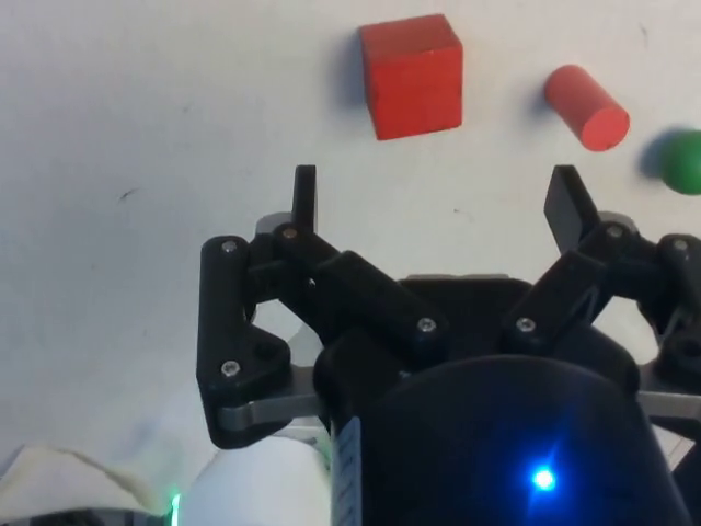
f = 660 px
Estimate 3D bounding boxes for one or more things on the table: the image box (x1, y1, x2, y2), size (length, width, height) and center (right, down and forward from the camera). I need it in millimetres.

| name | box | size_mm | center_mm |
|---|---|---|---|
| red cube | [360, 14, 463, 140] | [51, 48, 50] | [33, -108, 383] |
| red cylinder | [544, 65, 630, 151] | [29, 28, 61] | [138, -95, 401] |

